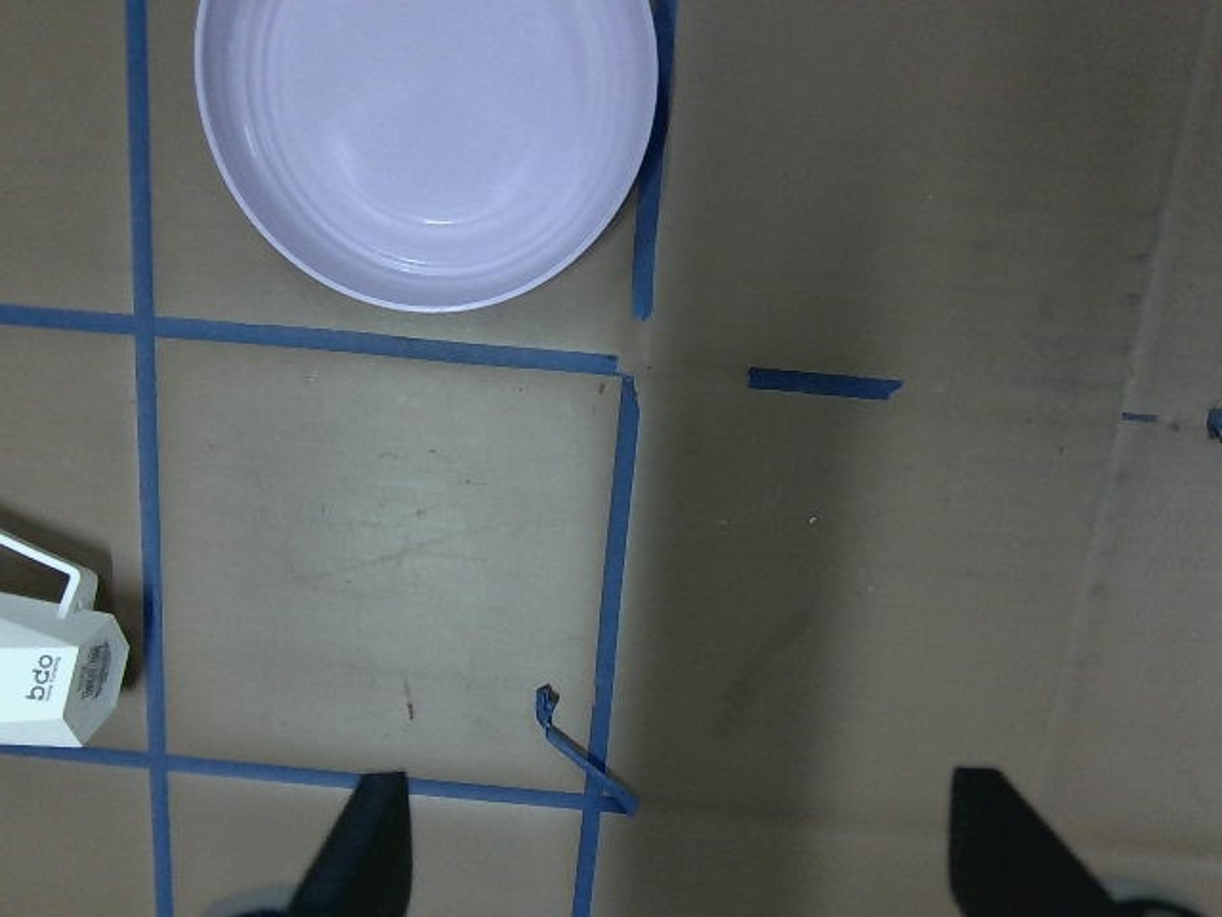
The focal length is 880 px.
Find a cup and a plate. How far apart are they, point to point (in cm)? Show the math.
Cup: at (62, 650), depth ≈ 41.3 cm
Plate: at (430, 153), depth ≈ 40.5 cm
Gap in the image plane ≈ 28.9 cm
Depth gap = 41.3 − 40.5 = 0.8 cm
Straight-line distance = √(gap in the image plane² + depth gap²) = √(28.9² + 0.8²) = 28.9 cm
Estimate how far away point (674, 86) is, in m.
0.397
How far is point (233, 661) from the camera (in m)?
0.471
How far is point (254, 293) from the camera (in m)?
0.425
